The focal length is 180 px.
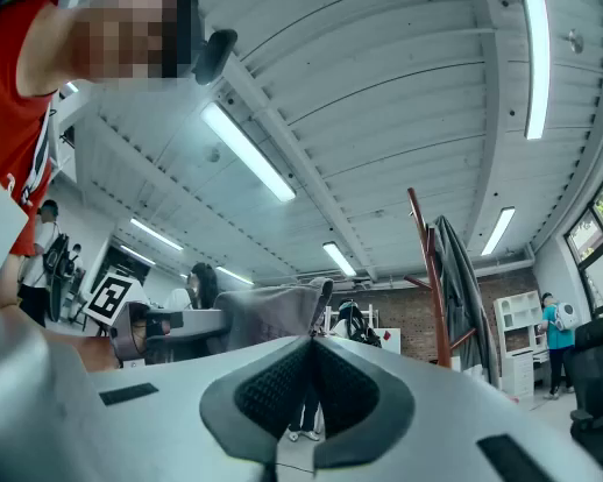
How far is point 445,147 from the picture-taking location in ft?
4.39

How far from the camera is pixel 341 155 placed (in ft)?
5.67

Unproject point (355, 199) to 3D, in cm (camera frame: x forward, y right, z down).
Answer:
(222.2, 71.3, -55.0)

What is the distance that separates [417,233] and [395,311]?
6.532 feet

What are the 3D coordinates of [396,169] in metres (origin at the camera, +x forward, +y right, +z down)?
(1.721, 1.051, -0.806)

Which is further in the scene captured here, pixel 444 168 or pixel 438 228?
pixel 444 168

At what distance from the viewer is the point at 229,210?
2.85 meters

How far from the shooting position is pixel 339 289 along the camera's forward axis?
4348 millimetres

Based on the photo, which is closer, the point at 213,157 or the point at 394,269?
the point at 213,157

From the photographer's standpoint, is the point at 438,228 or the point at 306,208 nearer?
the point at 438,228

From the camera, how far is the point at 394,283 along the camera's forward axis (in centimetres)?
368.9

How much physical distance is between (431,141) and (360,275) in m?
3.20

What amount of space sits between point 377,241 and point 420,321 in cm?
210.1

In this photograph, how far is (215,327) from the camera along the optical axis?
7.36 inches

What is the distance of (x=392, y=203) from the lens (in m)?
2.14

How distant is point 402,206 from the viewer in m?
2.16

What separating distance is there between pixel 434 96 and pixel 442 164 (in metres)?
0.78

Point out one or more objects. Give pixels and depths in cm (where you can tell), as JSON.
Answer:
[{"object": "cap", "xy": [215, 57]}, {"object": "rack", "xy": [432, 269], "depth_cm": 43.6}]
